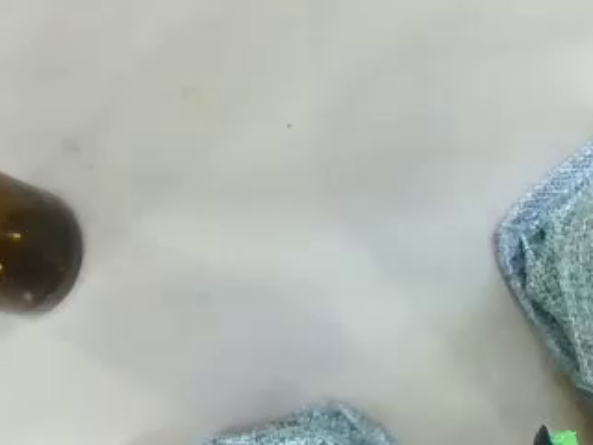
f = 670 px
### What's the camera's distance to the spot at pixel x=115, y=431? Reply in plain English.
It's 9.8 inches away.

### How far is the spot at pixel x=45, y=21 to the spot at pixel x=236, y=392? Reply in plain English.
Straight line: 7.6 inches.

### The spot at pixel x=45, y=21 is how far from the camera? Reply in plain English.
Its depth is about 11.5 inches.

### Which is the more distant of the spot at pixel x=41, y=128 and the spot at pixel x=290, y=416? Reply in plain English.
My answer is the spot at pixel x=41, y=128.

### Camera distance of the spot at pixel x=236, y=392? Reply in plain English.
Estimated at 9.6 inches.

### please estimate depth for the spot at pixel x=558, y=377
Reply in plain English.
Approximately 8.8 inches.

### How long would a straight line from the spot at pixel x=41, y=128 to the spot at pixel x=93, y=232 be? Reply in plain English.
Roughly 2.2 inches in a straight line.

